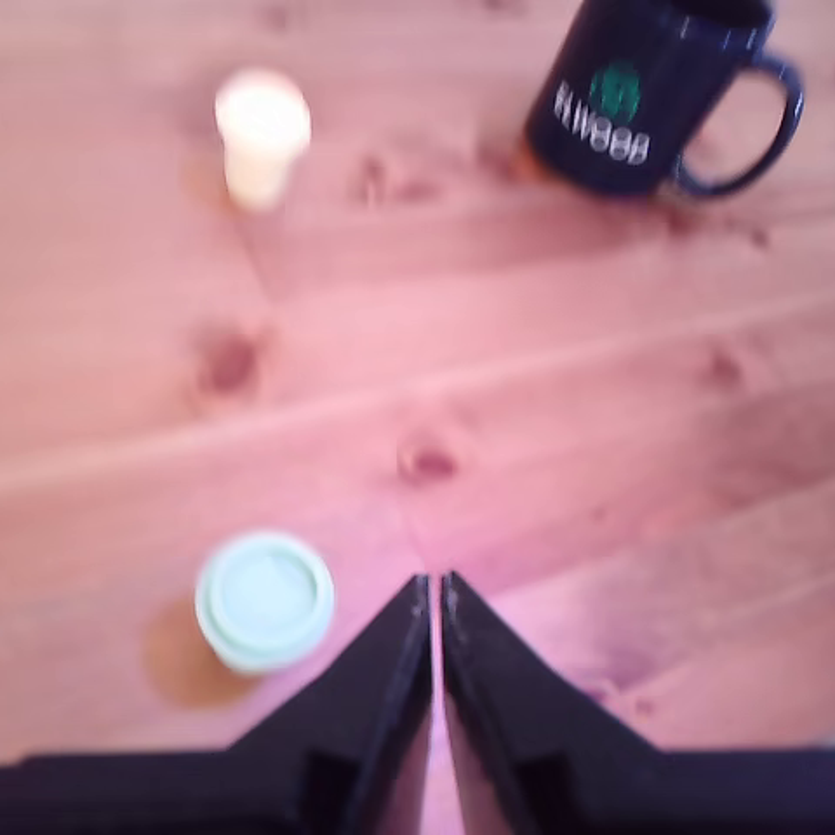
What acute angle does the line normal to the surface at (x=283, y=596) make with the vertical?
1°
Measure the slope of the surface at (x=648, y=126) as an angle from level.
89°
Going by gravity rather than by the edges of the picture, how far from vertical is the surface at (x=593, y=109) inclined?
3°
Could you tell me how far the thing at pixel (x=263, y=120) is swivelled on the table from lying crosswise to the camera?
79°
